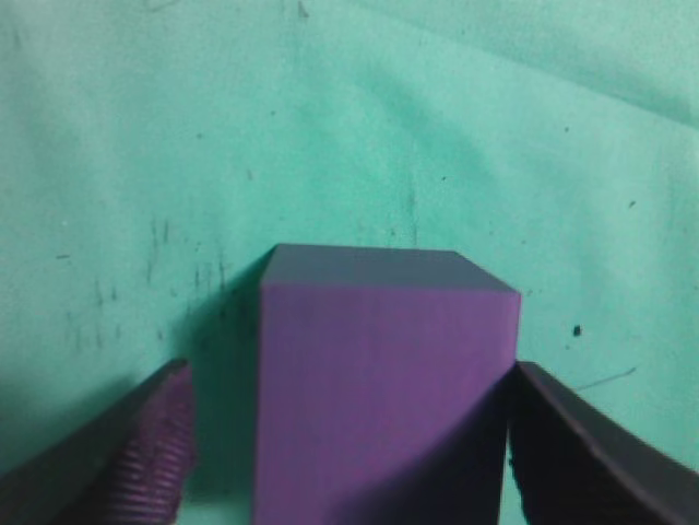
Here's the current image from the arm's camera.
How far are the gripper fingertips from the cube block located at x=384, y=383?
11 millimetres

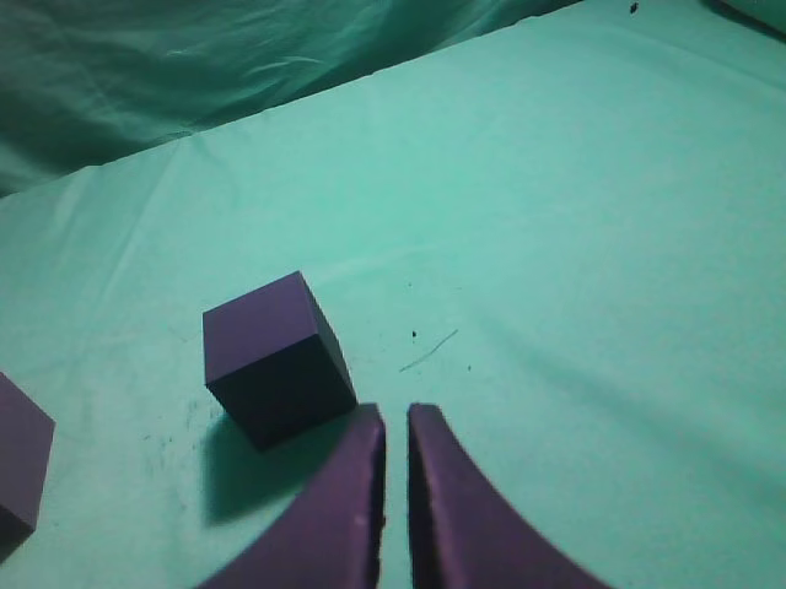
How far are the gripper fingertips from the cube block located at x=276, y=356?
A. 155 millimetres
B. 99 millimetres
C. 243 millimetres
A. 155 millimetres

